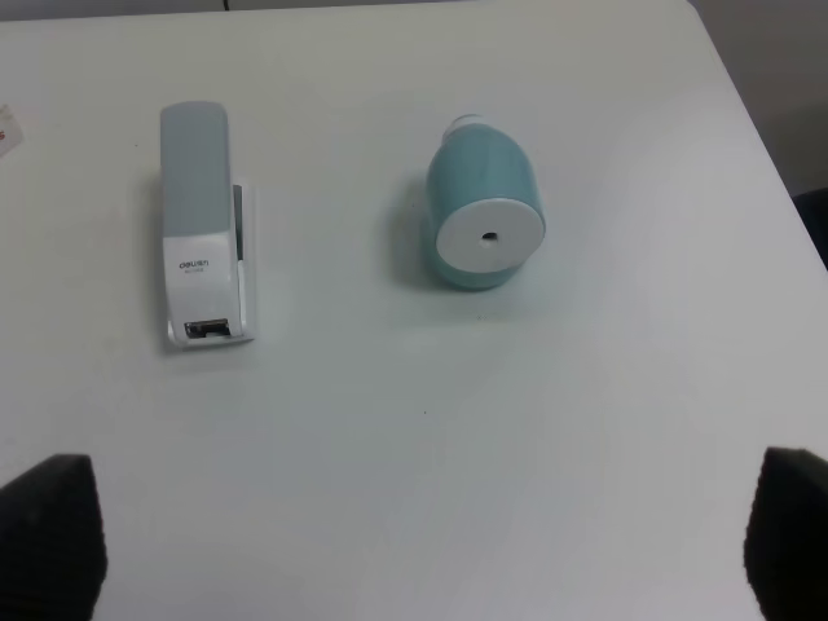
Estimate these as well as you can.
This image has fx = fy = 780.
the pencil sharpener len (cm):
10.0
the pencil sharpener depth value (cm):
40.9
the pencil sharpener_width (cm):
6.6
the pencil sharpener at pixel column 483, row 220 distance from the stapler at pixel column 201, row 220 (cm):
15.1
